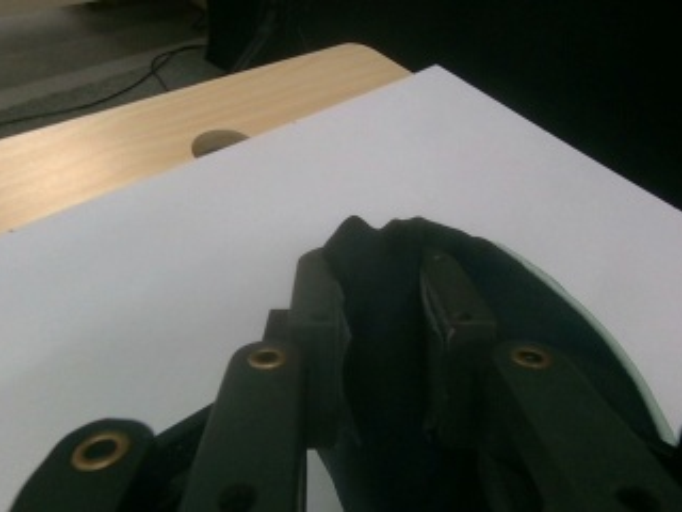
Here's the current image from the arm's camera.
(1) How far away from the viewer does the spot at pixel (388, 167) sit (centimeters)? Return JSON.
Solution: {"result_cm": 33.5}
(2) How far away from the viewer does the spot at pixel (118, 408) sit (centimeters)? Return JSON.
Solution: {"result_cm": 18.5}
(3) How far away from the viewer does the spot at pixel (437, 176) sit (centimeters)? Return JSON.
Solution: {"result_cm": 34.2}
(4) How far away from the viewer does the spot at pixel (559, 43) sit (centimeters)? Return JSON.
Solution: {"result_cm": 81.6}
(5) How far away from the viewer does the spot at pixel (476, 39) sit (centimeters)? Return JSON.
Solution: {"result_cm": 95.5}
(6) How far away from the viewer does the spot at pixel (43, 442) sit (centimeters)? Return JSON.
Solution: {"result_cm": 17.0}
